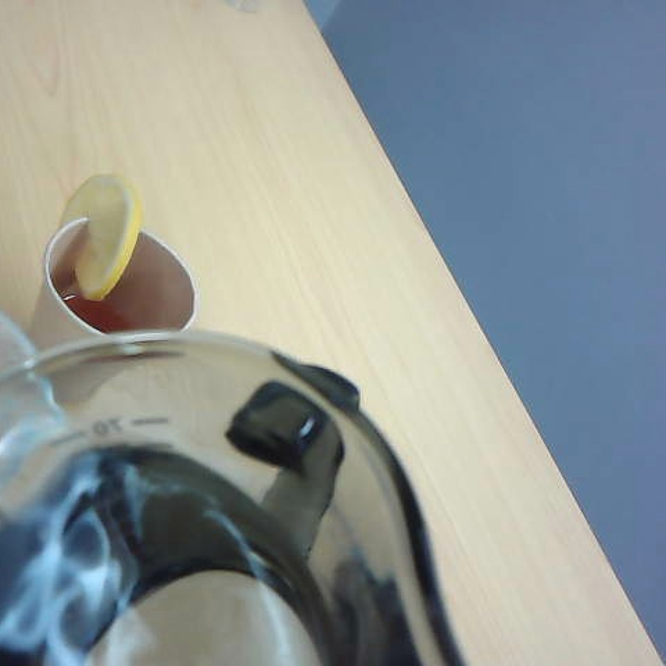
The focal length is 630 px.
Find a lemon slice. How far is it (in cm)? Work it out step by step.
Pixel: (106, 200)
Endpoints: (101, 175), (101, 299)
Apparent span = 299 - 175 = 124 px
Physical span: about 6.3 cm
Depth = focal length * physical span / apparent span = 630 * 6.3 / 124 = 32.0 cm
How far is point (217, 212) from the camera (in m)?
0.517
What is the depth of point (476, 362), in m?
0.589
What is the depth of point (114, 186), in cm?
31.4
